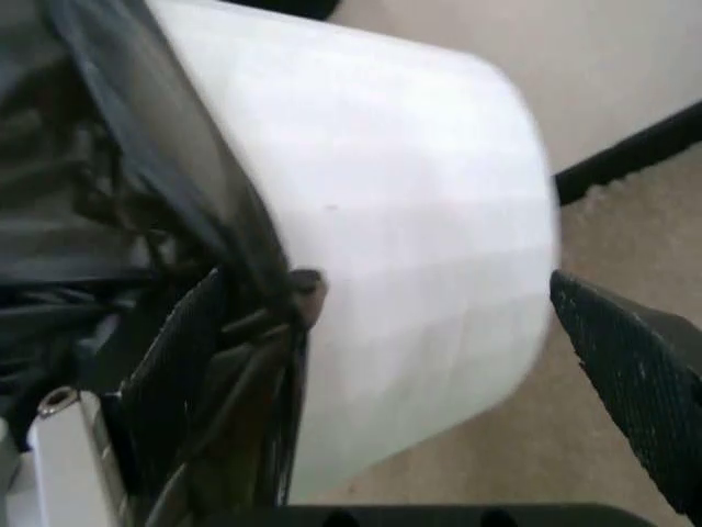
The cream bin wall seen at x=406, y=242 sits 0.15m from the camera.
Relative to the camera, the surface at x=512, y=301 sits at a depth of 0.19m.
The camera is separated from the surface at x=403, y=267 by 0.15m.
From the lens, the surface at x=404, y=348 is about 0.16m away.
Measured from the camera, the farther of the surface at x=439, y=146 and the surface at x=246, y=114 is the surface at x=439, y=146.
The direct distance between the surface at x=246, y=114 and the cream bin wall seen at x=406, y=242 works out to 0.08m.
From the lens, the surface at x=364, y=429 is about 0.16m away.
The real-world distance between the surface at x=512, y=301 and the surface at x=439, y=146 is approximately 0.07m.
